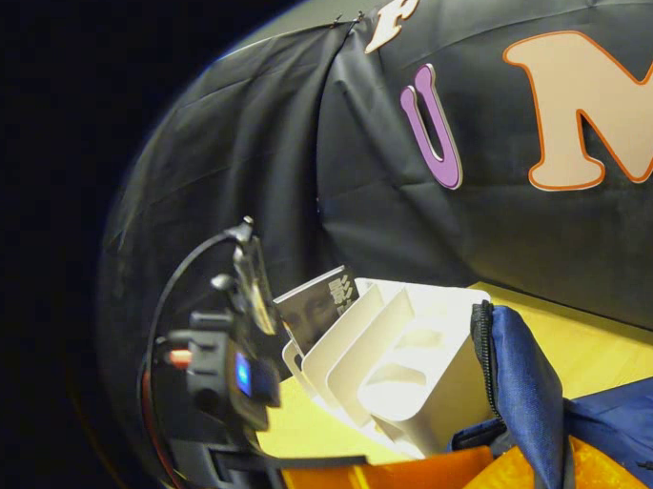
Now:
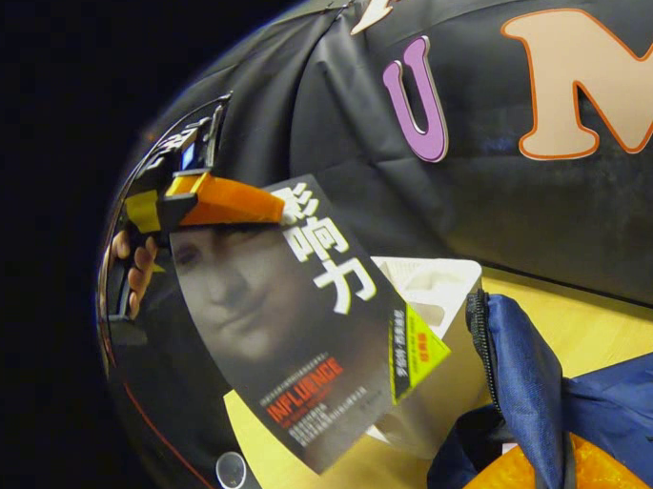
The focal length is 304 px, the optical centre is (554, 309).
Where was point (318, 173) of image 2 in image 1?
[346, 194]
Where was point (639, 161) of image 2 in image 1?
[645, 190]
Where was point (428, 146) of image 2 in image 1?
[446, 173]
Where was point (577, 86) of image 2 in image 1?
[580, 114]
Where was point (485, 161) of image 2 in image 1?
[499, 190]
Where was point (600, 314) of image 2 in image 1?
[612, 339]
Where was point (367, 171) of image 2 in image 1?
[392, 193]
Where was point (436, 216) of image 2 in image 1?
[457, 241]
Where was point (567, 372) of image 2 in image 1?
[568, 393]
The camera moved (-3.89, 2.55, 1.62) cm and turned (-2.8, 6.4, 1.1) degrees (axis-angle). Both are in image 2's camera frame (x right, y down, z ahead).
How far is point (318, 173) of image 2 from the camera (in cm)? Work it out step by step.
In image 1: (346, 194)
Lens distortion: too large to triangulate
Depth by eye ~ 62.5 cm
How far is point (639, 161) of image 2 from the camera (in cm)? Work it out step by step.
In image 1: (645, 190)
Lens distortion: too large to triangulate
Depth by eye ~ 37.6 cm
